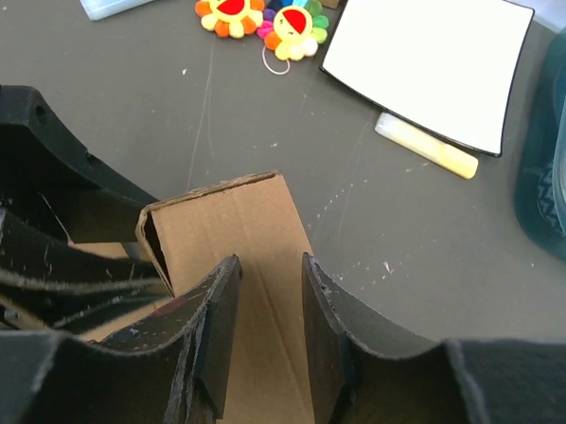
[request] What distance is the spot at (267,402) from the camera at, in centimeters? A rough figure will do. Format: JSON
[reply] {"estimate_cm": 14}
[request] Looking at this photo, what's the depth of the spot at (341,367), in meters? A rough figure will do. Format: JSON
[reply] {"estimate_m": 0.07}
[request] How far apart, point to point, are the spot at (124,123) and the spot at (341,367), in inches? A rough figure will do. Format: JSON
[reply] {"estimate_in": 13}
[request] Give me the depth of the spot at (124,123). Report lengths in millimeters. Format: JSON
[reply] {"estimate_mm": 334}
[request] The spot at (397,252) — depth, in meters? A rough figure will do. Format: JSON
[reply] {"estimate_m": 0.37}
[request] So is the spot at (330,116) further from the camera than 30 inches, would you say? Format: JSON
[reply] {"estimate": false}
